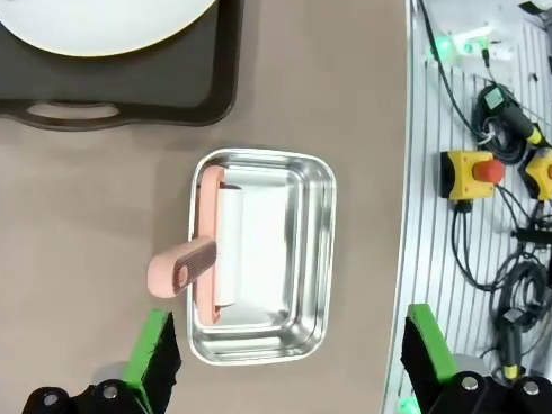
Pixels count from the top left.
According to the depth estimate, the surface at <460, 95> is 0.66 m from the camera.
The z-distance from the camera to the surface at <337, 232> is 0.43 m.
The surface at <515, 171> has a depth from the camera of 0.72 m.
